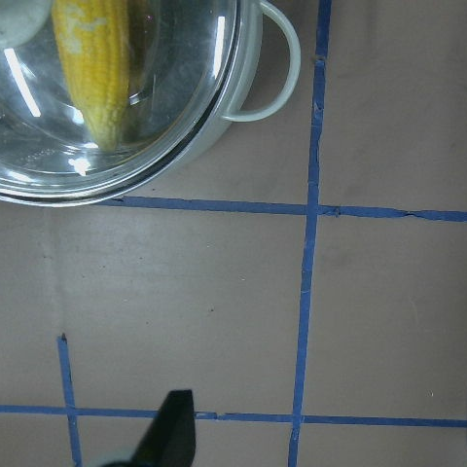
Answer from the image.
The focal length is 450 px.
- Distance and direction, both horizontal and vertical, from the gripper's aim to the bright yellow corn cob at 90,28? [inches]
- Move the gripper 5.5 inches to the left and 6.8 inches up.
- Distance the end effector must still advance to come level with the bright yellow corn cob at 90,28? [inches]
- 5.6 inches ahead.
